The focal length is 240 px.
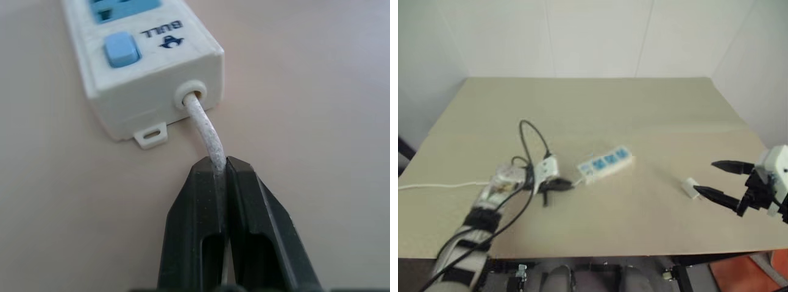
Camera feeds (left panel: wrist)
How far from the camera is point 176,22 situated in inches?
4.37

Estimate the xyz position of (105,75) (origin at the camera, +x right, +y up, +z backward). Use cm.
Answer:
(-3.7, 2.9, -9.8)

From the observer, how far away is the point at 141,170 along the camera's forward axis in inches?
4.43

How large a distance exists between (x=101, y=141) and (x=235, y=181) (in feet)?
0.25

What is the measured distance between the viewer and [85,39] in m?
0.11

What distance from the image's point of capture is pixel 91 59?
10.4 cm

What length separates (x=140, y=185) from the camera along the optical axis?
107 mm

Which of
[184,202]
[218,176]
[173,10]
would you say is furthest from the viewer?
[173,10]

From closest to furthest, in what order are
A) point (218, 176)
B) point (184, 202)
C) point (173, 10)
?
1. point (184, 202)
2. point (218, 176)
3. point (173, 10)

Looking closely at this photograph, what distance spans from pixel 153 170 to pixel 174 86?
39 millimetres

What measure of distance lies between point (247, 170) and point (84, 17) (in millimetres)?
115

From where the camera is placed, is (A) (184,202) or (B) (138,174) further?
(B) (138,174)

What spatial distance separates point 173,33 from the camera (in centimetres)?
10.7

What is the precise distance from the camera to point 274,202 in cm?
6.9

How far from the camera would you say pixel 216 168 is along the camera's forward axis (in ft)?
0.30

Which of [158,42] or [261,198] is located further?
[158,42]

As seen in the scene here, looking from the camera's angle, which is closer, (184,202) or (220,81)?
(184,202)

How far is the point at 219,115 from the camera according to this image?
0.12m

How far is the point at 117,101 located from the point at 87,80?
0.02 meters

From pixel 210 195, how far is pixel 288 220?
0.071 feet

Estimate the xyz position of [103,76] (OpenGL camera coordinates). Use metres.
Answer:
(-0.038, 0.029, -0.098)

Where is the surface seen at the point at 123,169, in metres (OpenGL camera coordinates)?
(-0.034, -0.011, -0.113)

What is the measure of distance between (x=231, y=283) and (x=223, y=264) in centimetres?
1.1
